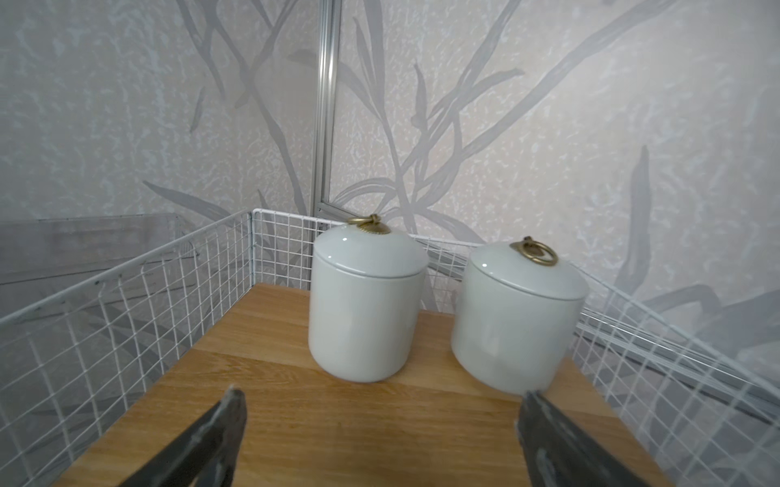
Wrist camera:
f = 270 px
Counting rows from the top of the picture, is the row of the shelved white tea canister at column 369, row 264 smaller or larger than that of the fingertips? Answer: Smaller
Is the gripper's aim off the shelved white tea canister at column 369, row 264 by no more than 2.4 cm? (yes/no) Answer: Yes
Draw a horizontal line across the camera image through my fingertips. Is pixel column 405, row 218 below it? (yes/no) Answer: No
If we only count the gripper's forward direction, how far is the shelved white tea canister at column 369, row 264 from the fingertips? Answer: About 7.6 cm
